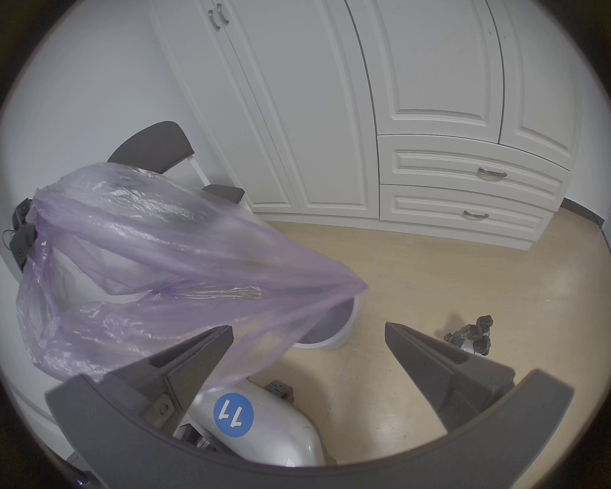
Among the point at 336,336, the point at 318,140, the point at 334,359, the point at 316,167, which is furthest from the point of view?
the point at 316,167

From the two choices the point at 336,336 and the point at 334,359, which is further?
the point at 334,359

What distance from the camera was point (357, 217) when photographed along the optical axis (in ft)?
2.502

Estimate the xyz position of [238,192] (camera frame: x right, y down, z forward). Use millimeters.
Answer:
(-198, -153, 453)

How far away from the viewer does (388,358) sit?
418 mm

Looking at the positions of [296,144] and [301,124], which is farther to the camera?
[296,144]

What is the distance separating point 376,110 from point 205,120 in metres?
0.773

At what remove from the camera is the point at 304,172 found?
0.678 m

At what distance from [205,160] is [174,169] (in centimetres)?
21.7

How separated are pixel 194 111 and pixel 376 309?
1.197 metres

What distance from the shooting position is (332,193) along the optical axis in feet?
2.309

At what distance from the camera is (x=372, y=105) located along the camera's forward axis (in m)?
0.378

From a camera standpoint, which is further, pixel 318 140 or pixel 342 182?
pixel 342 182

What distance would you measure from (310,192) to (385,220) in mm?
373

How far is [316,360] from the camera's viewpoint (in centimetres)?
48.0

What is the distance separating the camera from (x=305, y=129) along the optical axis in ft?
1.710

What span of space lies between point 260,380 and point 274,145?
0.907 meters

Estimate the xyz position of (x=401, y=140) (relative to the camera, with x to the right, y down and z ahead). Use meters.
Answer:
(0.298, -0.325, 0.416)

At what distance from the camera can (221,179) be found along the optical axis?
1.040m

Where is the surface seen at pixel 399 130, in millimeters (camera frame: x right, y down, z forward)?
(288, -348, 399)

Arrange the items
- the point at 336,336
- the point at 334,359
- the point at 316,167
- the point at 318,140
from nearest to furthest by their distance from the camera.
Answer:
the point at 336,336
the point at 334,359
the point at 318,140
the point at 316,167

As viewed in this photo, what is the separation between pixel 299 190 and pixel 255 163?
26.0cm

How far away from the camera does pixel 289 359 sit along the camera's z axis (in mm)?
503
